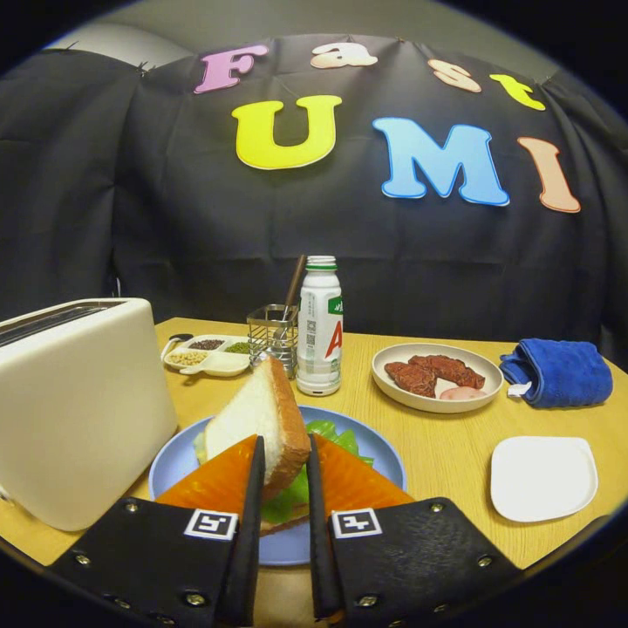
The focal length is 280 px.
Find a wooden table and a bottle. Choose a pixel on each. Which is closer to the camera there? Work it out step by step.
Wooden table: at (457, 445), depth: about 24.0 cm
Bottle: at (319, 324), depth: about 34.9 cm
Compare the depths: 24.0 < 34.9
Closer to the camera: wooden table
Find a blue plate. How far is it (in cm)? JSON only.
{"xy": [374, 453], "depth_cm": 22.1}
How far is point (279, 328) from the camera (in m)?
0.418
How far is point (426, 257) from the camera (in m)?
0.597
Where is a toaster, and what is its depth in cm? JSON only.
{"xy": [60, 401], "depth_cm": 12.3}
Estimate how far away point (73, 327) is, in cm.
14.4
